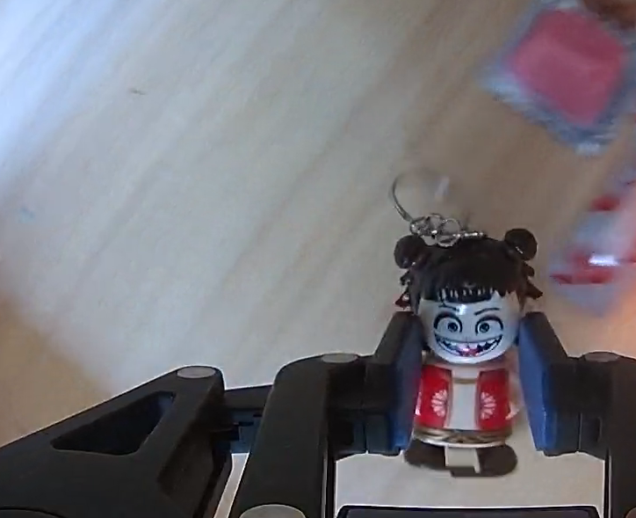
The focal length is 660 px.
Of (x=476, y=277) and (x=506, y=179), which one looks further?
(x=506, y=179)

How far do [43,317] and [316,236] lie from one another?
0.099 meters

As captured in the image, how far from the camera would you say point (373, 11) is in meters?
0.210

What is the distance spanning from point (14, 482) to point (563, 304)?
17.6cm

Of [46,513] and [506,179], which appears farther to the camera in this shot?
[506,179]

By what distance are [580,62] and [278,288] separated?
0.415 feet

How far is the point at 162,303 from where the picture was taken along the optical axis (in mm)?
210

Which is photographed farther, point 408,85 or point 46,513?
point 408,85

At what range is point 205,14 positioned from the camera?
0.212 metres

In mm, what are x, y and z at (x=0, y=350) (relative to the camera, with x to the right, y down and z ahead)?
(-114, 35, 212)

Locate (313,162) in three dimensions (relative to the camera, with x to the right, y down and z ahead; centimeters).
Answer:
(-0.2, -3.1, 21.0)

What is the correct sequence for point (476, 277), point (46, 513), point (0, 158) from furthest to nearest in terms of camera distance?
point (0, 158)
point (476, 277)
point (46, 513)

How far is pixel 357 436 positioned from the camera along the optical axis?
0.330 feet

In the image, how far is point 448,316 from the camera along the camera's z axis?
13.3 centimetres

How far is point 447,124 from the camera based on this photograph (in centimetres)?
20.8

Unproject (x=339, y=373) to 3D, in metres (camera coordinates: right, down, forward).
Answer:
(0.003, 0.018, 0.103)

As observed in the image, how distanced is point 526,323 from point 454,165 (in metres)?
0.090

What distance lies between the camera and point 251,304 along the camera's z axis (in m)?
0.209

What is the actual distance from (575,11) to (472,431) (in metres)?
0.152

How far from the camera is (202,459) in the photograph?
87mm

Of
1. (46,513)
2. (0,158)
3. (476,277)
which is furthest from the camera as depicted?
(0,158)

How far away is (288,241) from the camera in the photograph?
209 mm
